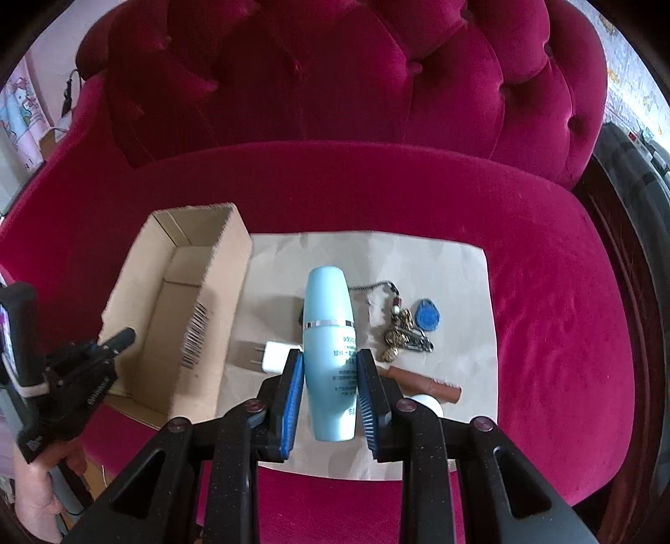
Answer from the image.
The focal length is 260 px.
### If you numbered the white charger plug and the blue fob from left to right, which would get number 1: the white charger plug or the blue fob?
the white charger plug

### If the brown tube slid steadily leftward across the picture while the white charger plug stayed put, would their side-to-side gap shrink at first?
yes

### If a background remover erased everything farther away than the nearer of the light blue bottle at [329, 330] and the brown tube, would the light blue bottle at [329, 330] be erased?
no

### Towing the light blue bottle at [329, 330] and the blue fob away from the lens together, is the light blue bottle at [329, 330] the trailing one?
yes

